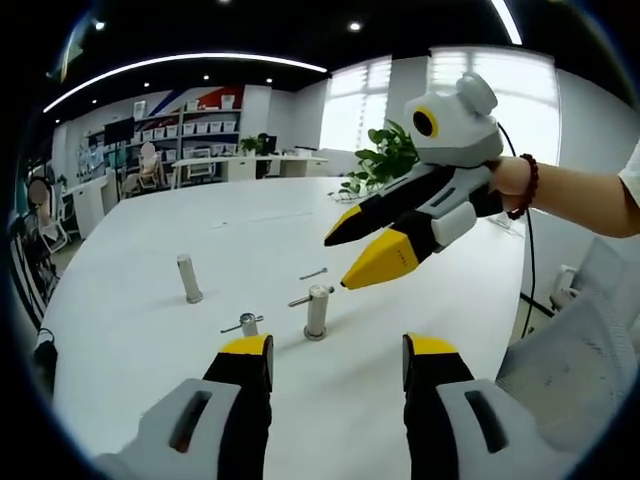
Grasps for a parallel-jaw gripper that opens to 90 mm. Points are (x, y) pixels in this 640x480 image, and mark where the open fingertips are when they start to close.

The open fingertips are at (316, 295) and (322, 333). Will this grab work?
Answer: Yes

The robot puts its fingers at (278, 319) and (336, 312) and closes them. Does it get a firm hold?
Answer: Yes

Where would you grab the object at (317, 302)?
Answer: [[272, 311], [344, 318]]

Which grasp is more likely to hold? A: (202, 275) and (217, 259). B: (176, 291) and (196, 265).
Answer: B

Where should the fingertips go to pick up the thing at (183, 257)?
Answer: [[174, 282], [202, 274]]

